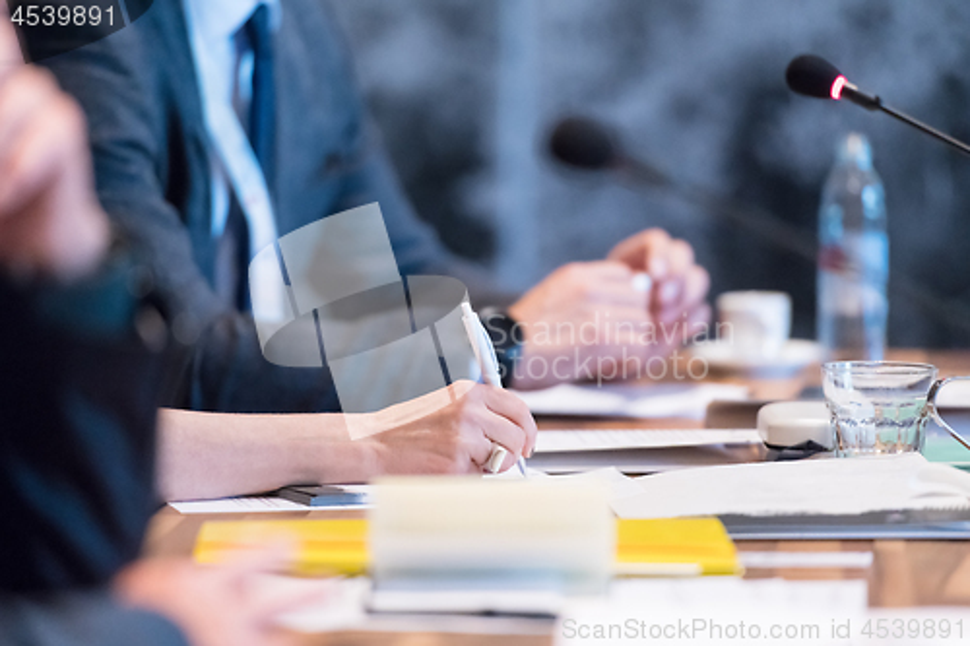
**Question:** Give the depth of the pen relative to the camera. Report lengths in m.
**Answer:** 0.96

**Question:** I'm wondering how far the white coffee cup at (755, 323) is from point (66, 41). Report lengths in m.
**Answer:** 0.70

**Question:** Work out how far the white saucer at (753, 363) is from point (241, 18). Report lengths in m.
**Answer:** 0.59

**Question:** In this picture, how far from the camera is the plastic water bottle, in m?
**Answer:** 1.61

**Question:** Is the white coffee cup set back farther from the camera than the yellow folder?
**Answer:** Yep.

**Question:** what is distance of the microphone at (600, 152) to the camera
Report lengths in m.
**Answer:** 1.31

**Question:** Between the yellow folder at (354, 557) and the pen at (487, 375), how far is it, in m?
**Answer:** 0.19

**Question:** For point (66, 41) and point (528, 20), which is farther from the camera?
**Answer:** point (528, 20)

